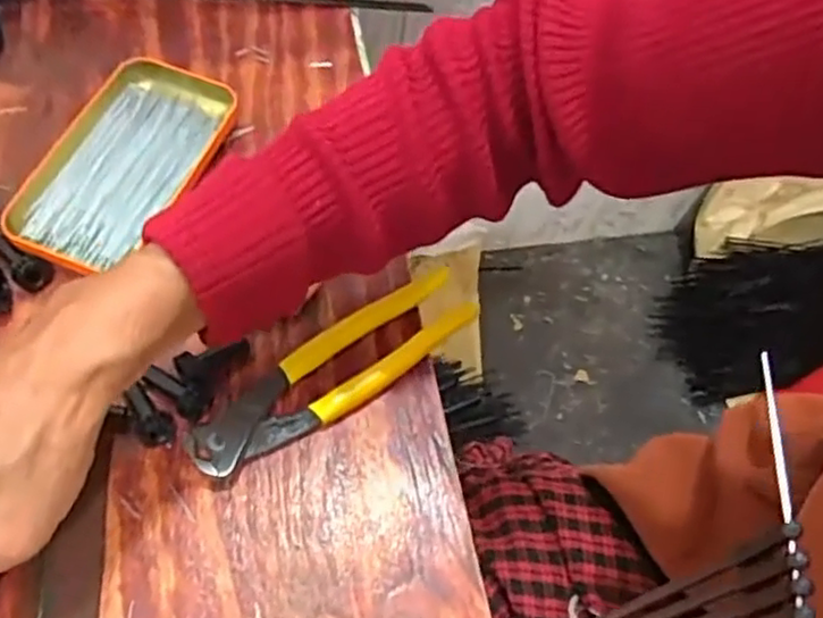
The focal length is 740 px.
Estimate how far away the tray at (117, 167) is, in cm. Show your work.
Opposite edges: (196, 74), (46, 260)
Real span across the view ≈ 13.3 cm
Span in pixels = √((196 − 46)² + (260 − 74)²) = 239 px
Distance from the camera = focal length × real span / span in pixels = 740 × 13.3 / 239 = 41.2 cm
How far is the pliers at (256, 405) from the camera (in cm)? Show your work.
Opposite edges: (203, 474), (464, 300)
Real span across the view ≈ 15.6 cm
Span in pixels = √((464 − 203)² + (474 − 300)²) = 314 px
Distance from the camera = focal length × real span / span in pixels = 740 × 15.6 / 314 = 36.8 cm
